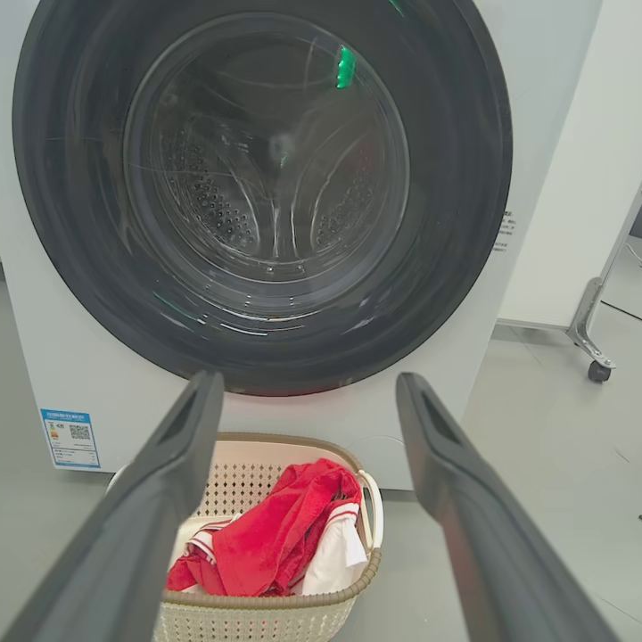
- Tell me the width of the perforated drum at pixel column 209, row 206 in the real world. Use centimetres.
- 28 centimetres.
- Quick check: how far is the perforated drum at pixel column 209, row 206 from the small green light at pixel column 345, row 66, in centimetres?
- 20 centimetres.
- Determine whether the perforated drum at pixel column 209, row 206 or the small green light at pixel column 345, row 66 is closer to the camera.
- The small green light.
